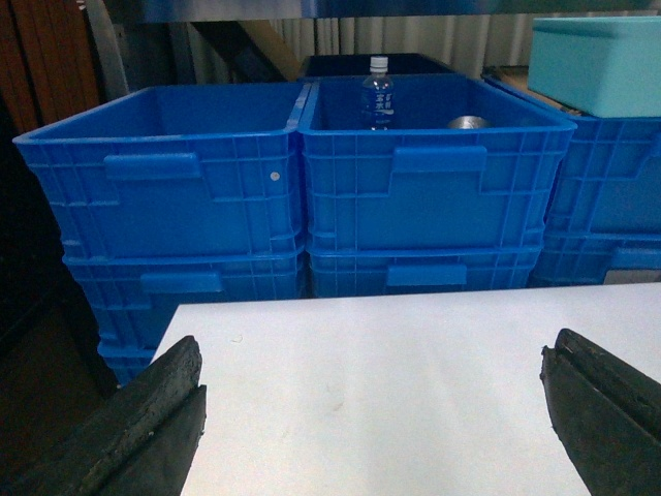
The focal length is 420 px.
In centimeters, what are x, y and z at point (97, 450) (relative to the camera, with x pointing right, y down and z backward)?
(-4.0, 3.2, -6.9)

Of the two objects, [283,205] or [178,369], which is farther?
[283,205]

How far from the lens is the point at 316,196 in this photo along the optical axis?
0.501 meters

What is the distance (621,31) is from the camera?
443 mm

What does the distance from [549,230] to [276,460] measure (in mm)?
457

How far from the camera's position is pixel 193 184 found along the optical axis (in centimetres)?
47.5

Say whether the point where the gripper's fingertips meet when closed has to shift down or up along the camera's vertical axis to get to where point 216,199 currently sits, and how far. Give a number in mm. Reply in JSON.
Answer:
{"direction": "up", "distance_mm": 89}

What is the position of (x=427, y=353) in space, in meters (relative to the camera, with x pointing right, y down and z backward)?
(0.095, 0.105, -0.454)

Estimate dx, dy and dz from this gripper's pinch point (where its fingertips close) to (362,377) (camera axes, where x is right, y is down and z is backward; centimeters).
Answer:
(1.4, 10.1, -32.7)

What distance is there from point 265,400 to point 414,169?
28.9 cm

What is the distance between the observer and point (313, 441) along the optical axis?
36.3 centimetres

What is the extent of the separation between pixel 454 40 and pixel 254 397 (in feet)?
6.029

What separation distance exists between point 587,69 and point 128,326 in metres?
0.679

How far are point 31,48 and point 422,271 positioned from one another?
0.779 metres

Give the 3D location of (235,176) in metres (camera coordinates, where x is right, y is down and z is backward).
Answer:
(-0.117, -0.092, -0.472)

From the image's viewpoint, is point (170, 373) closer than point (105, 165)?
Yes

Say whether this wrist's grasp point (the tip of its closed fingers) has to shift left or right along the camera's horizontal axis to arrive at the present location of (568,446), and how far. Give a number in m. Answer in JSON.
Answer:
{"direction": "right", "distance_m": 0.043}

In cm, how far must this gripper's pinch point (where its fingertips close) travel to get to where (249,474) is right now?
29.4

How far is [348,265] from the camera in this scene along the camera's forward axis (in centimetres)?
54.6

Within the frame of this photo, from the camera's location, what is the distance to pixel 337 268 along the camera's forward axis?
549 mm

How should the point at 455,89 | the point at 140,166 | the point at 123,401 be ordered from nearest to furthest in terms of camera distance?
1. the point at 123,401
2. the point at 140,166
3. the point at 455,89

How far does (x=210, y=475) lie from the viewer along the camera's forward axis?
338mm

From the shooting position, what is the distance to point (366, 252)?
536mm

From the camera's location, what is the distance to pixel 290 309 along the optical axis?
0.527 metres

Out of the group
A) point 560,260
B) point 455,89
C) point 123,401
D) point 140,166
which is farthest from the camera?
point 455,89

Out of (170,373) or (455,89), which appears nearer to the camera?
(170,373)

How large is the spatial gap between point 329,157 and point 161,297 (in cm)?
29.2
